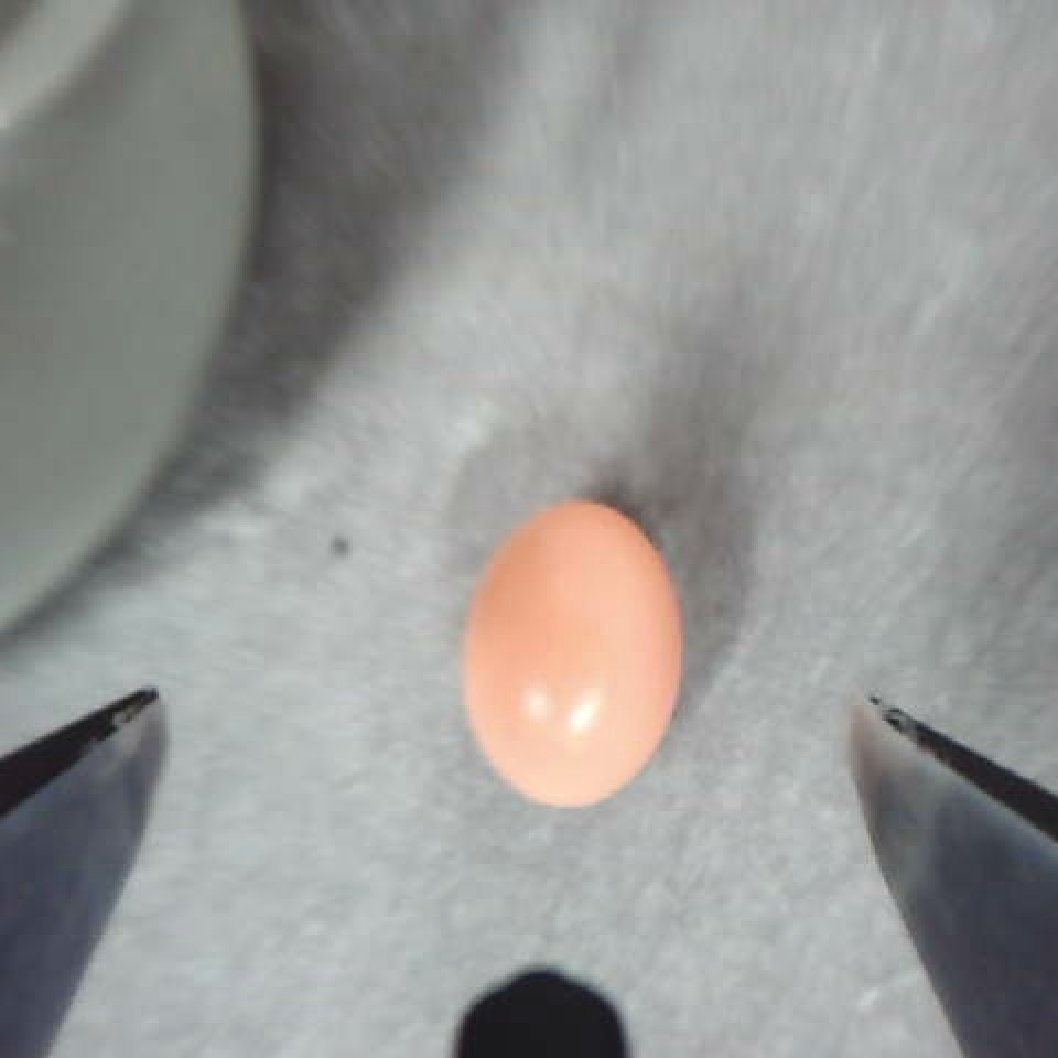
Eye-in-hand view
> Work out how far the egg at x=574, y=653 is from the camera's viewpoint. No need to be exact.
~182 millimeters
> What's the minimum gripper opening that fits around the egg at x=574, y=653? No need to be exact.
~42 millimeters
